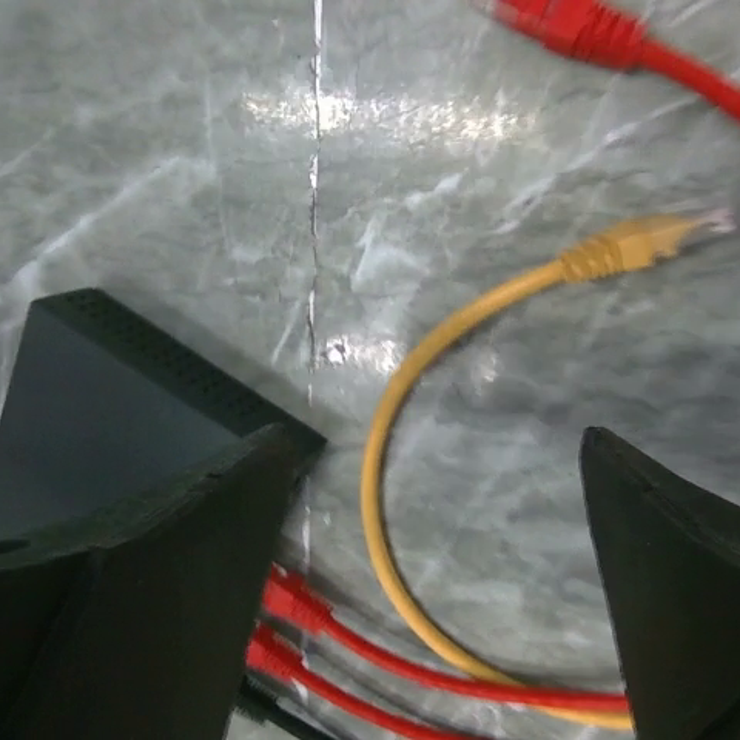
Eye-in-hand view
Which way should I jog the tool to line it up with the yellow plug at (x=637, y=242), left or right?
right
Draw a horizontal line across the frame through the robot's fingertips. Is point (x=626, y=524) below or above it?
below
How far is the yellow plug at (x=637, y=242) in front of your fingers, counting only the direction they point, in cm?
about 3.9 cm
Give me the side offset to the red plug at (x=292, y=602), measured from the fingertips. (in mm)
left by 52 mm
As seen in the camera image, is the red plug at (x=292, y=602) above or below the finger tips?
below
